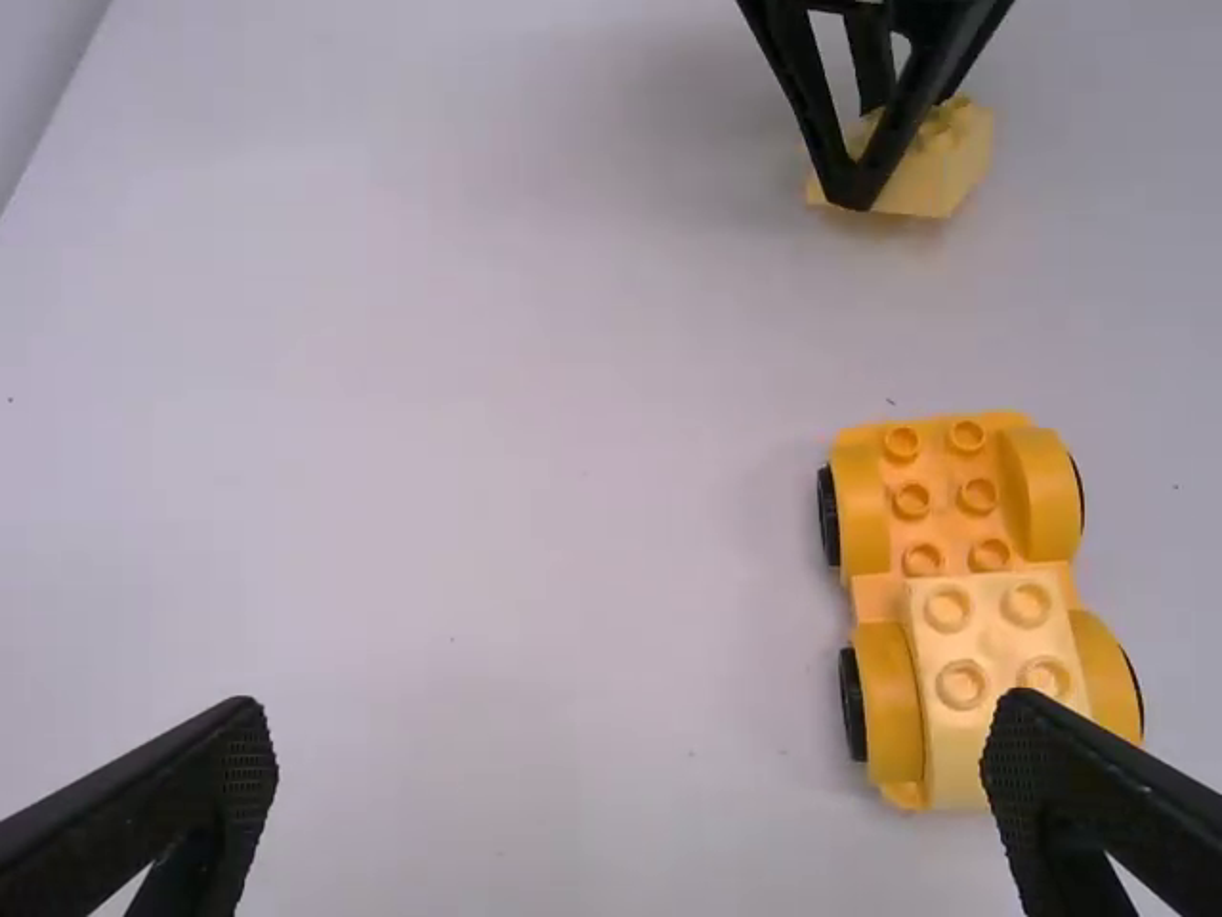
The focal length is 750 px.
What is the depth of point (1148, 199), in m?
0.232
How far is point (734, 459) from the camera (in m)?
0.227
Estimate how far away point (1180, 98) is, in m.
0.244
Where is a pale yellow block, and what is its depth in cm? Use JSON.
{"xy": [986, 631], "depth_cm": 15.9}
